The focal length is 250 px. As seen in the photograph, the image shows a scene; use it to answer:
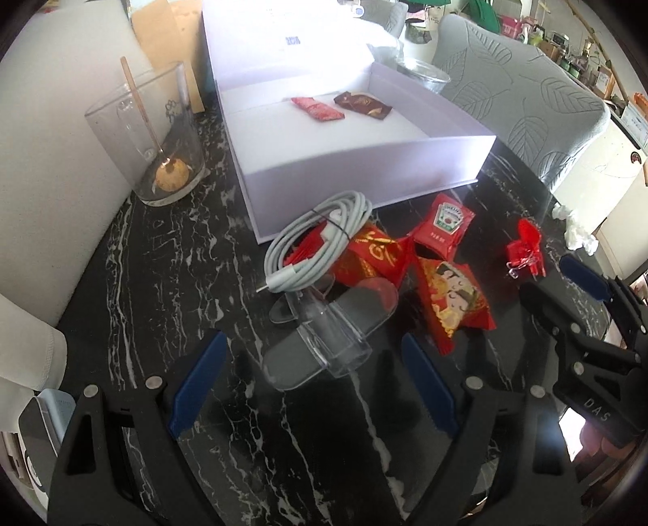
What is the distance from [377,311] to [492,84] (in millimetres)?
553

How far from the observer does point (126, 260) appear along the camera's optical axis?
0.516 ft

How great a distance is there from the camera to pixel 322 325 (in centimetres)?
12.2

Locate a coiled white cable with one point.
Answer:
(312, 243)

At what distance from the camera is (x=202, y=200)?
188 millimetres

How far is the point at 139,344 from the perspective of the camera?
0.410ft

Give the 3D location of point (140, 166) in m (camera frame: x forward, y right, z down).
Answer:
(0.142, -0.131, -0.071)

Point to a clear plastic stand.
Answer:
(328,328)

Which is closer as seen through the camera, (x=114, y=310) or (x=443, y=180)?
(x=114, y=310)

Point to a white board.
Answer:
(53, 162)

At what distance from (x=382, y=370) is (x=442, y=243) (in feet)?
0.313

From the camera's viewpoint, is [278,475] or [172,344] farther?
[172,344]

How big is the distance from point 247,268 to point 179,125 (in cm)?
12.0

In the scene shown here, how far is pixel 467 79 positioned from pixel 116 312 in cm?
67.9

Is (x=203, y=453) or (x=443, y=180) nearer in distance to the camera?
(x=203, y=453)

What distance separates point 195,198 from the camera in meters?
0.189

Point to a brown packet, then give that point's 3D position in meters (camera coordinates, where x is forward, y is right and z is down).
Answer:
[363, 104], at (0.257, 0.057, -0.193)

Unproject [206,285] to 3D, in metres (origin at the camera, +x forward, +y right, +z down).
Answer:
(0.149, -0.071, 0.015)

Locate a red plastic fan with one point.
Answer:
(527,247)

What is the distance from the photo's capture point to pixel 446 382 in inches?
2.74

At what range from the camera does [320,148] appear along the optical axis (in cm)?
21.9

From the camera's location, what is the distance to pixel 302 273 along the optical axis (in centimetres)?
12.3

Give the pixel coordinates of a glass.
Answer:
(152, 134)
